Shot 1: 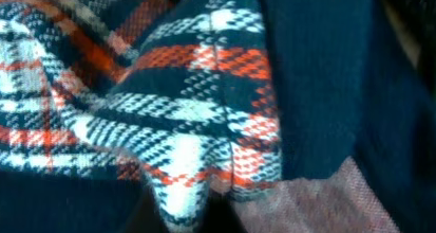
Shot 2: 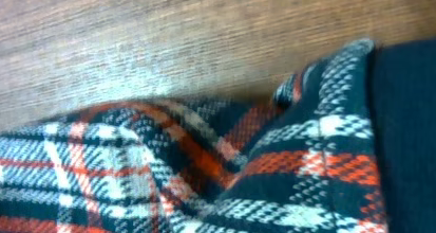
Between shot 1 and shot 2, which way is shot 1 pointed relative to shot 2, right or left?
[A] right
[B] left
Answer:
A
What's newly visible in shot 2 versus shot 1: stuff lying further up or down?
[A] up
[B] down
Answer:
A
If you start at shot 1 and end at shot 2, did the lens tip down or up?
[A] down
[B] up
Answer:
B
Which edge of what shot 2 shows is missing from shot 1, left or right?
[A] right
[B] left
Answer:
B
